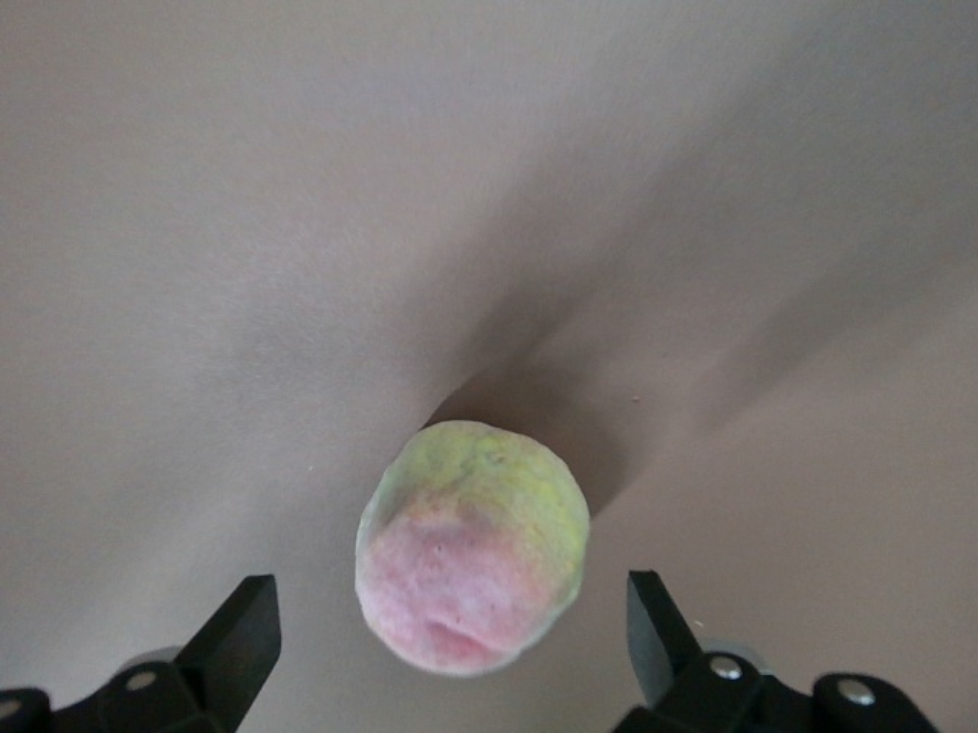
Lateral offset, tool tip to the pink-and-green peach-like fruit in inches? -> I'd say 0.2 inches right.
I'd like the distance from the camera to the pink-and-green peach-like fruit. [inches] -> 6.3 inches from the camera.
From the hand camera, give the pink-and-green peach-like fruit's vertical offset from the gripper centerline. [inches] -> 0.7 inches up in the wrist view.
